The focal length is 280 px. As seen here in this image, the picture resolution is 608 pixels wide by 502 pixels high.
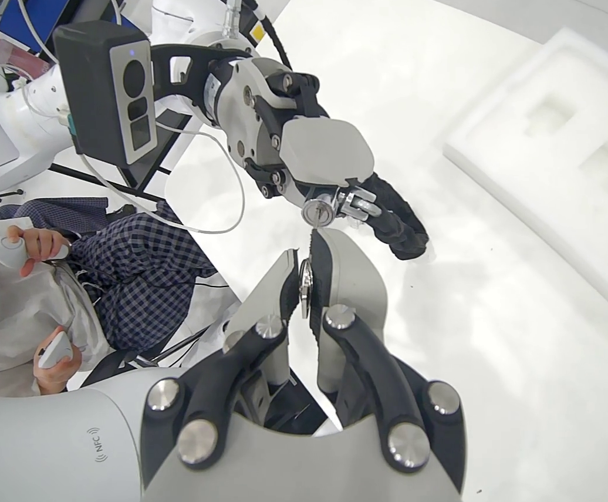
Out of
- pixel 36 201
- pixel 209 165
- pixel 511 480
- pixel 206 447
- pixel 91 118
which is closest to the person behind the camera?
pixel 206 447

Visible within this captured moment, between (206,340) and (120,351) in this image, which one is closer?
(120,351)

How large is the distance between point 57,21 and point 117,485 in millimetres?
1340

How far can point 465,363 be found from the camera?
35.5 centimetres

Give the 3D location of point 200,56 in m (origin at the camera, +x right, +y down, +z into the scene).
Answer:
(-0.077, -0.143, 0.201)

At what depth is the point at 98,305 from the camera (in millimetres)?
735

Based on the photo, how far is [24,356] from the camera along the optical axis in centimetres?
62.3

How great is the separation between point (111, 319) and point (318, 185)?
0.80 metres

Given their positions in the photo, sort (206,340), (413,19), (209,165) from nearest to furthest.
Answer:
(413,19) → (209,165) → (206,340)

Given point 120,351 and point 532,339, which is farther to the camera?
point 120,351

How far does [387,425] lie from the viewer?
0.06 meters

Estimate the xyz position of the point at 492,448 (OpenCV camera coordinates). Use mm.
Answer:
(237, 251, 328)

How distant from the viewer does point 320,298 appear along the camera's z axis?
0.10 metres

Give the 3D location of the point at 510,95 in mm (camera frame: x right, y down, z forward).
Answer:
(264, -199, 334)

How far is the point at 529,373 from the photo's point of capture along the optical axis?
1.054 ft

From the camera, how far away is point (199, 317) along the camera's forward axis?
1379mm

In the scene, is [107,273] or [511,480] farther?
[107,273]

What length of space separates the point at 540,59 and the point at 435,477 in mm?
478

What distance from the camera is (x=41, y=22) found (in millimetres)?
1288

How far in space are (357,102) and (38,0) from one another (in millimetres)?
1856

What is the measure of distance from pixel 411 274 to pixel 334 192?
0.944 feet

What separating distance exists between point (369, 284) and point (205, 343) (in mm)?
921

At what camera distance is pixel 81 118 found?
14.7cm
